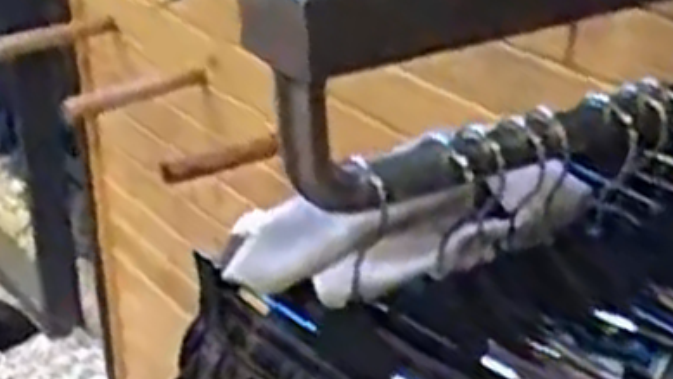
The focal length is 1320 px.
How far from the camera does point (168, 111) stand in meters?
1.952

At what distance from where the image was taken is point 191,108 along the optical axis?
1.906 m

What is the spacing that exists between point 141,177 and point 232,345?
4.073 feet

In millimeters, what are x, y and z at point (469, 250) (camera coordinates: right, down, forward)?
(75, 34, 734)

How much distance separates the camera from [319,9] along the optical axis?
0.592 meters

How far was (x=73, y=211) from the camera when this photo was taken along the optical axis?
2.434 m

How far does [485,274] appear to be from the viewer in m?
0.747

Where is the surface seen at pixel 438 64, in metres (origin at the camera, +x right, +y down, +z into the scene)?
(0.077, -0.093, 0.997)

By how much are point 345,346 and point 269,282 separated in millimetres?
75

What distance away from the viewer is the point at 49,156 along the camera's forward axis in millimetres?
2368

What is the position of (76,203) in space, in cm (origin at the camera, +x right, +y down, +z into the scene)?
(-47.3, 2.6, 240.8)

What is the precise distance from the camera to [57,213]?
100.38 inches

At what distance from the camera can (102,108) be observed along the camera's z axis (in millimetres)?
1932

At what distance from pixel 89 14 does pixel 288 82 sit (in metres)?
1.505

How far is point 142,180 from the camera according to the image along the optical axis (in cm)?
201.1
